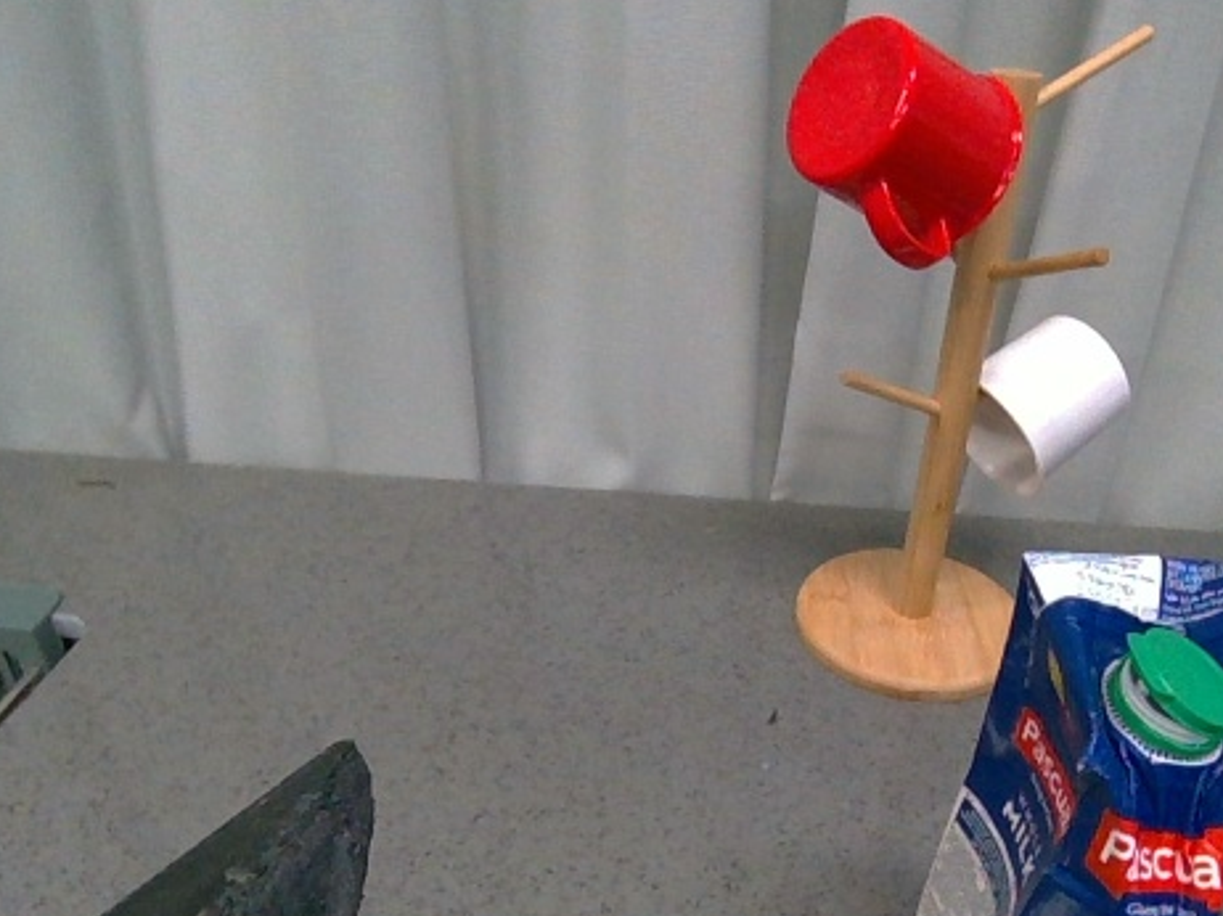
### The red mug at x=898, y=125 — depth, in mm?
about 391 millimetres

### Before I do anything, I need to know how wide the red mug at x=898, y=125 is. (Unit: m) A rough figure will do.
about 0.09 metres

